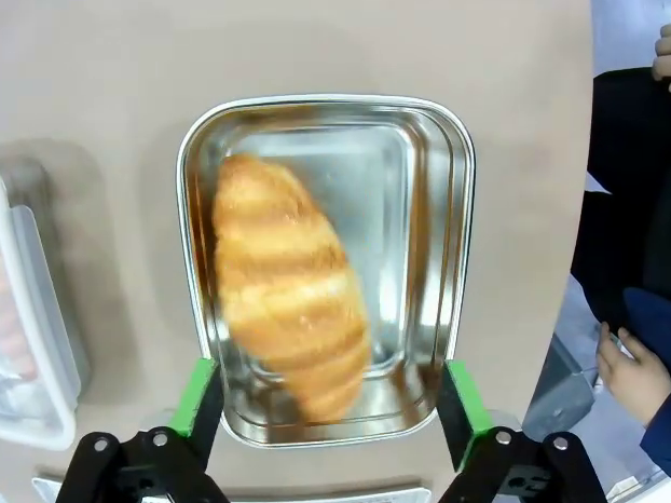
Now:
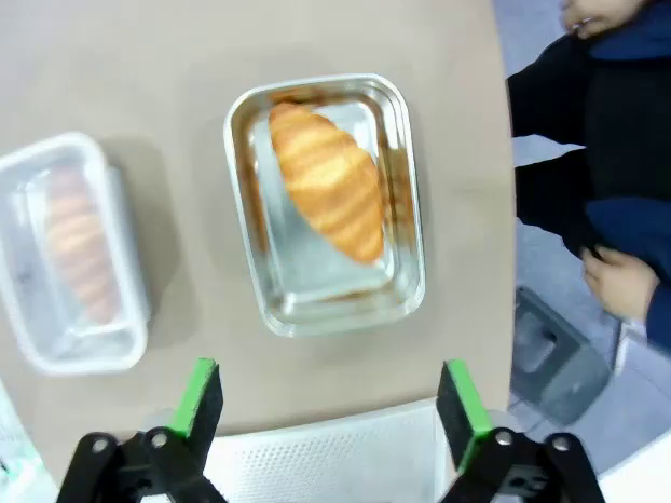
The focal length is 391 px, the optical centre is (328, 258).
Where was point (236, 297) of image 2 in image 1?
[194, 366]
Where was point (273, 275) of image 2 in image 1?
[242, 357]
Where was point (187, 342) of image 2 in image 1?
[133, 403]
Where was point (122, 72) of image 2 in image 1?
[53, 45]
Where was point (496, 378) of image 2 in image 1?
hidden
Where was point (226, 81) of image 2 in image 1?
[195, 69]
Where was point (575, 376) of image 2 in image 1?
[559, 401]
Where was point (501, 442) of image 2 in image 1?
on the gripper
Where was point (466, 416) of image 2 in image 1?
on the gripper
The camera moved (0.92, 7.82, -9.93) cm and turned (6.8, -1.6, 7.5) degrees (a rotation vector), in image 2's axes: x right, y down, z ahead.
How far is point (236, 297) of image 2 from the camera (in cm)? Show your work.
Same point in image 1: (194, 366)
Lens distortion: too large to triangulate
Estimated depth ~ 33.8 cm
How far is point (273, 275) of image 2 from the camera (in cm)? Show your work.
Same point in image 1: (242, 357)
Lens distortion: small
Corrected for the turn = (242, 357) rotated by (-6.8, 1.6, -7.5) degrees = (267, 418)
Disparity in y = 418 - 275 = 143 px
Pixels from centre = 418 - 258 = 160 px
Depth = (focal length * move down - pixels from centre * move ahead) / disparity = (391 * 7.82 - 160 * (-9.93)) / 143 = (3057.62 - (-1588.8)) / 143 = 4646.42 / 143 = 32.5 cm
